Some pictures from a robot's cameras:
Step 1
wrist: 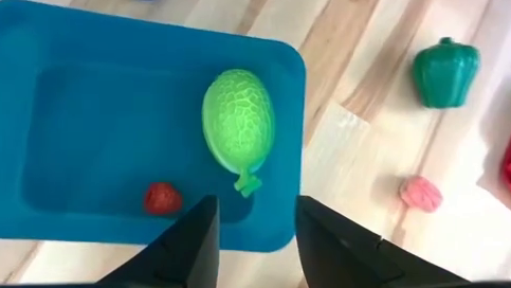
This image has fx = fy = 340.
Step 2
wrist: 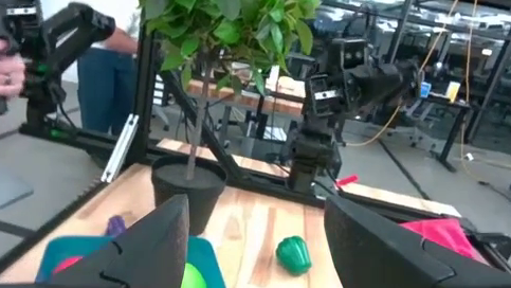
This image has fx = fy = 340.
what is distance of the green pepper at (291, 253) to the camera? Somewhere near 50.0 centimeters.
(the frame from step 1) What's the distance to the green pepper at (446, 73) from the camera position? It's about 28.1 centimeters away.
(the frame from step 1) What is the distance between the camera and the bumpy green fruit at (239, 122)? That's 21.9 centimeters.
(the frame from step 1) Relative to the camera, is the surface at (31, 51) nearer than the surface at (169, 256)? No
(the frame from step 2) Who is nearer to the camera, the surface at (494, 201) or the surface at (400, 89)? The surface at (400, 89), I think.
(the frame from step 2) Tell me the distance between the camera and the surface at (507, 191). It's 376.4 centimeters away.
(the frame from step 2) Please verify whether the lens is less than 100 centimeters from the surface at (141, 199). Yes
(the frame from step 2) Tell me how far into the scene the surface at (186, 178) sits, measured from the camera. It's about 53.0 centimeters away.
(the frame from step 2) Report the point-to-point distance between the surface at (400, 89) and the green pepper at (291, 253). ~26.8 centimeters
